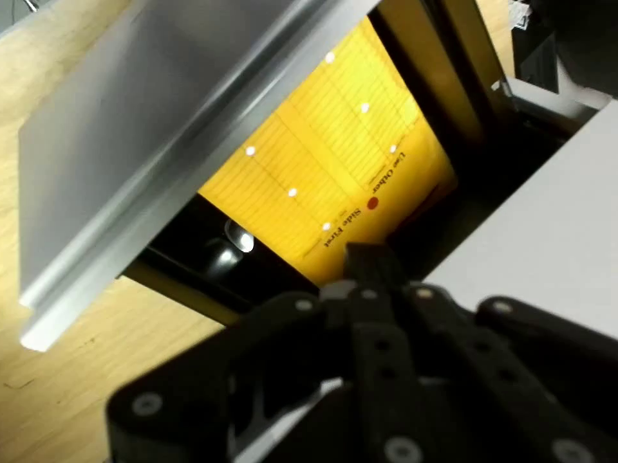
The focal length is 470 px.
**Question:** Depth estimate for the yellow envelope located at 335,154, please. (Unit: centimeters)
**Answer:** Close to 51.8 centimetres.

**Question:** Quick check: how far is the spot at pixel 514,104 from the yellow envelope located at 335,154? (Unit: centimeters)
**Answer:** Looks like 17.7 centimetres.

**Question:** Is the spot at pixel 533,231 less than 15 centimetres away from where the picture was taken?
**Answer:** no

